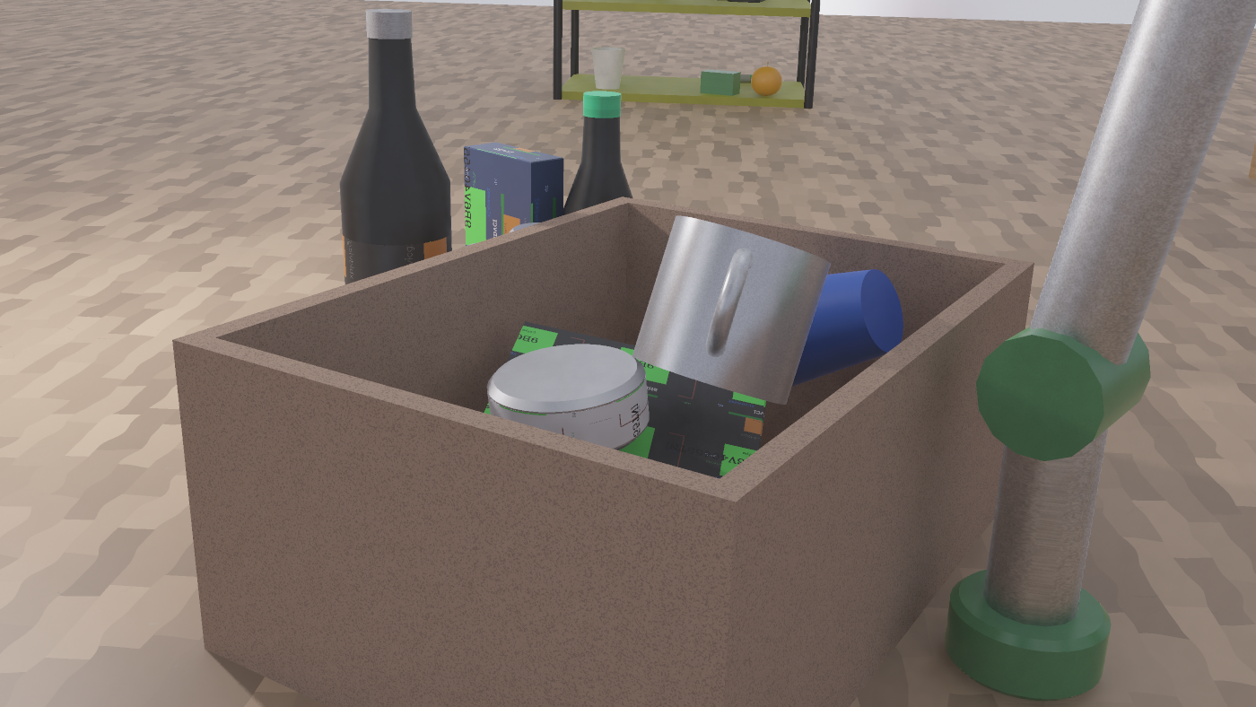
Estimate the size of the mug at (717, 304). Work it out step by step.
Actual size ≈ 8.5 cm
Opposite edges: (654, 285), (807, 332)
Size in the image = √((807 − 654)² + (332 − 285)²) = 160 px
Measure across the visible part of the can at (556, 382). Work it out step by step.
Actual size ≈ 8.4 cm
Opposite edges: (501, 367), (647, 407)
Size in the image = √((647 − 501)² + (407 − 367)²) = 151 px
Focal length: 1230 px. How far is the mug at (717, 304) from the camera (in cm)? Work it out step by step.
Depth = focal length × actual size ÷ size in the image = 1230 × 8.5 ÷ 160 = 65.3 cm
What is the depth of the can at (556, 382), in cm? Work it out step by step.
Depth = focal length × actual size ÷ size in the image = 1230 × 8.4 ÷ 151 = 68.4 cm
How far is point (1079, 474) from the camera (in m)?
0.590
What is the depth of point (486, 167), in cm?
103.1
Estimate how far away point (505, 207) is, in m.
1.025
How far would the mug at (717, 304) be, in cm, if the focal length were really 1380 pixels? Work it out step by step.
Depth = focal length × actual size ÷ size in the image = 1380 × 8.5 ÷ 160 = 73.3 cm
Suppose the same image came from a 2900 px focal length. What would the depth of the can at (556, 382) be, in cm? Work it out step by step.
Depth = focal length × actual size ÷ size in the image = 2900 × 8.4 ÷ 151 = 161.3 cm
